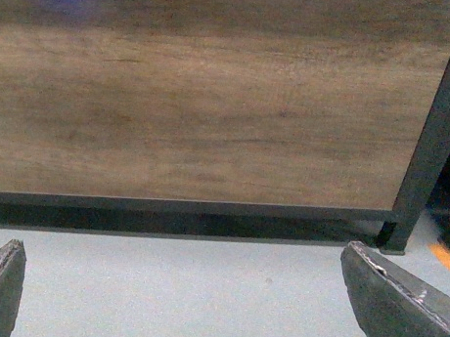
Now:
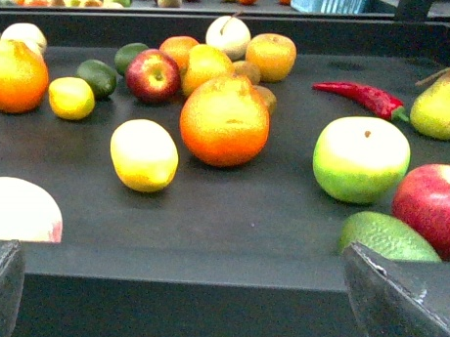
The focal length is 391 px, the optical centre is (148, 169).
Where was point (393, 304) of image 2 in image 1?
on the gripper
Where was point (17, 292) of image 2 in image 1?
on the gripper
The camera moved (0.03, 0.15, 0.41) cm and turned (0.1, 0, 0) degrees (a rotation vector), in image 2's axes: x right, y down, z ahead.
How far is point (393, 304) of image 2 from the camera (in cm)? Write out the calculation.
Same point in image 1: it moves with the camera, so can't triangulate
Estimated depth ≈ 8.2 cm
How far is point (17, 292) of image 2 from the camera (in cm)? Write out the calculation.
Same point in image 1: it moves with the camera, so can't triangulate
Estimated depth ≈ 9.6 cm
